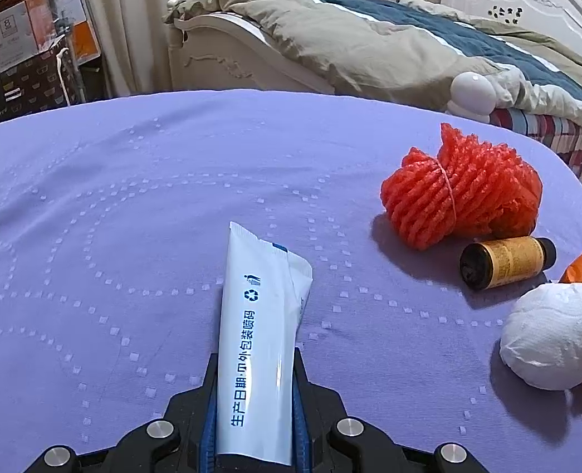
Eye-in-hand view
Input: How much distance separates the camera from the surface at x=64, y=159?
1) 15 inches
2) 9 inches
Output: 2
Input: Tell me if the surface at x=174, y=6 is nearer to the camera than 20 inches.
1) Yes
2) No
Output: 2
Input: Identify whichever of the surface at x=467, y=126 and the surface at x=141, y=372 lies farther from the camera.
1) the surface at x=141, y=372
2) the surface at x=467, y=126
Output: 2
